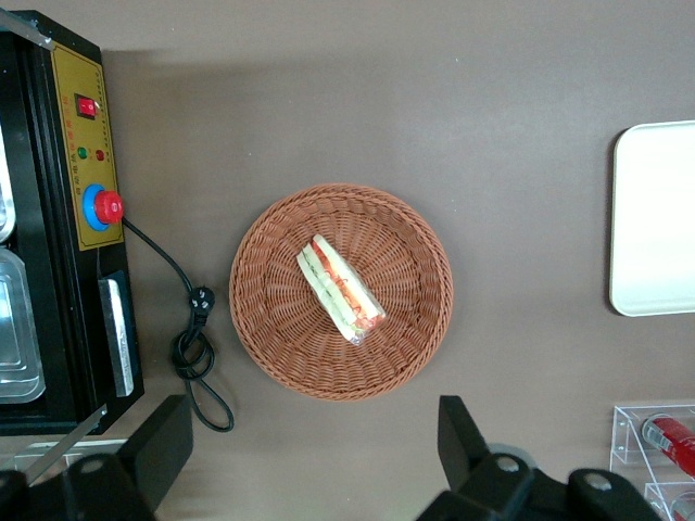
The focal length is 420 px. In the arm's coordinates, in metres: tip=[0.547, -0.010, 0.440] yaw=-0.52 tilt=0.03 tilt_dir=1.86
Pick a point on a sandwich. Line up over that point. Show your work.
Sandwich: at (342, 289)
Where the gripper would land: (345, 266)
Error right in the picture ≈ -0.003 m
Error up in the picture ≈ -0.025 m
Picture right, in the arm's axes = (cos(yaw), sin(yaw)) = (cos(-0.52), sin(-0.52)) = (0.868, -0.497)
Picture up, in the arm's axes = (-sin(yaw), cos(yaw)) = (0.497, 0.868)
Move = error right · picture right + error up · picture up = -0.003 · (0.868, -0.497) + (-0.025) · (0.497, 0.868) = (-0.015, -0.020) m
Target = tip + move = (0.547, -0.010) + (-0.015, -0.020) = (0.532, -0.030) m
Distance to move = √((-0.015)² + (-0.020)²) = 0.025 m
Already lined up (within 0.02 m)? 0.025 ≥ 0.02, so no
